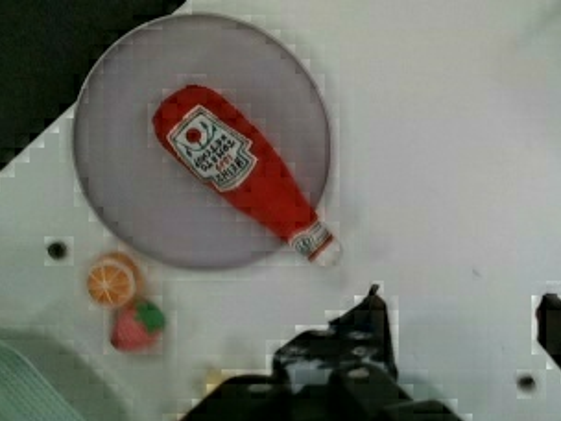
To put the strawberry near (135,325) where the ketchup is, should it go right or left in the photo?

right

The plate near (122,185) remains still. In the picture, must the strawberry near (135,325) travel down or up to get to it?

up

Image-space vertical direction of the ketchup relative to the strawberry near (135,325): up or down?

up

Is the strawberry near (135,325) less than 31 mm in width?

No

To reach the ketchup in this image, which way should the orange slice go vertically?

up

